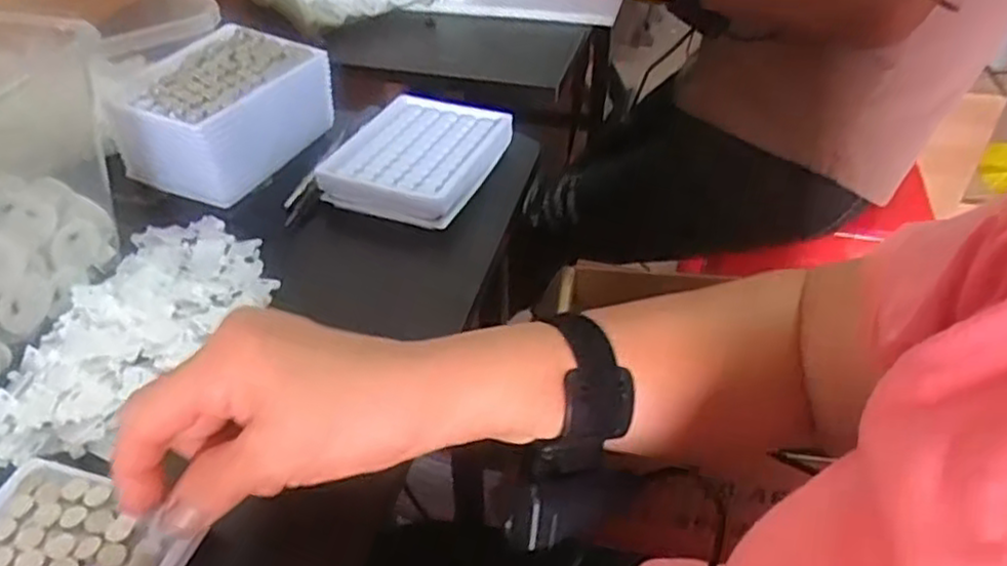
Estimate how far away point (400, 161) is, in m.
0.535
